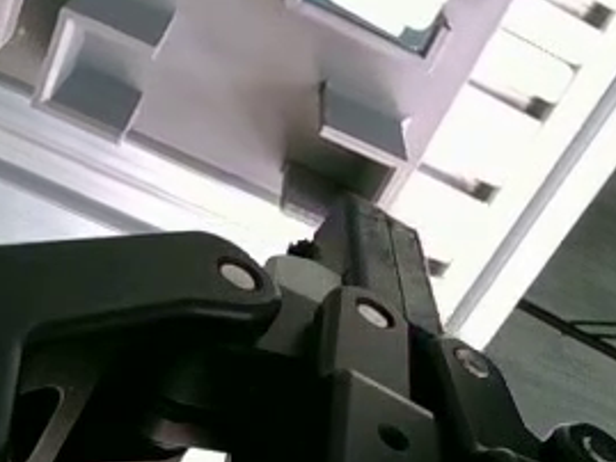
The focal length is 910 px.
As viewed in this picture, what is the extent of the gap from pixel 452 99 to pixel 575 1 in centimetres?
5.6

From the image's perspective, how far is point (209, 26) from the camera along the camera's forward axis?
0.339 meters

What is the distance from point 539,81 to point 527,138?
0.076 feet

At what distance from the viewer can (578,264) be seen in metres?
1.352

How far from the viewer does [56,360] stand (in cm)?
9.0

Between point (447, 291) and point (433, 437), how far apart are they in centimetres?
30.4

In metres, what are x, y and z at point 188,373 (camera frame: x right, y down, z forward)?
(-0.014, 0.017, 0.106)

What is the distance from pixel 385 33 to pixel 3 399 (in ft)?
0.883

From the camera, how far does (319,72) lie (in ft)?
1.134

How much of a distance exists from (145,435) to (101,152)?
0.905 feet

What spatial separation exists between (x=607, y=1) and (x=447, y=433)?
0.269 m

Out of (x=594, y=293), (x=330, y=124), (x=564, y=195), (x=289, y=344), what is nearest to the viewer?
(x=289, y=344)

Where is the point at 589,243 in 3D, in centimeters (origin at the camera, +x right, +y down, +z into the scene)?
(41.2, 2.0, 133.5)

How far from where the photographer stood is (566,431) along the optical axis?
11.8 cm

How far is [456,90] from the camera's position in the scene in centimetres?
34.8

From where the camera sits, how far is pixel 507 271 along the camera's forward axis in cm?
38.9

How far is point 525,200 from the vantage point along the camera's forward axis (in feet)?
1.232

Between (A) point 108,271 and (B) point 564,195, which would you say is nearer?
(A) point 108,271

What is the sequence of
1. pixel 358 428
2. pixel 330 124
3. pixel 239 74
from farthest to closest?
pixel 239 74 > pixel 330 124 > pixel 358 428

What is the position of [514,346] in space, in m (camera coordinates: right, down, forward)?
(0.326, 0.184, 1.430)

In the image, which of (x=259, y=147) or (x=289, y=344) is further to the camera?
(x=259, y=147)

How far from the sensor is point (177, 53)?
1.127 feet

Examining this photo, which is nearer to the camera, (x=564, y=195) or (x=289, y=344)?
(x=289, y=344)
